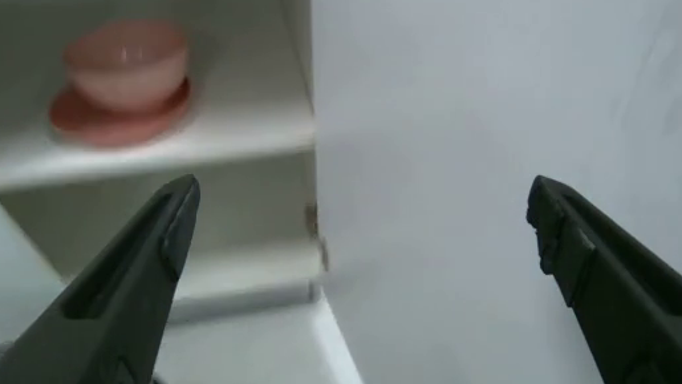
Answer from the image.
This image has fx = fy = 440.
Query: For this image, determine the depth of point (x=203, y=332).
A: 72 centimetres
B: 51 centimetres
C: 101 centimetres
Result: A
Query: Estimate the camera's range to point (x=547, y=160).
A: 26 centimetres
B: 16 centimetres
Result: B
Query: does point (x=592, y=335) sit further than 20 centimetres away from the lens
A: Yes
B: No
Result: B
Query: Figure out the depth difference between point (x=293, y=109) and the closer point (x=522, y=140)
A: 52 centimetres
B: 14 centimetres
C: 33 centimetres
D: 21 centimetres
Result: C
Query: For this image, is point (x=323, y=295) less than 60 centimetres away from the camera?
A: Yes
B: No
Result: B
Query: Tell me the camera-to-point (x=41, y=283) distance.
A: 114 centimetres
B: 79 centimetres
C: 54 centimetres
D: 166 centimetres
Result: C
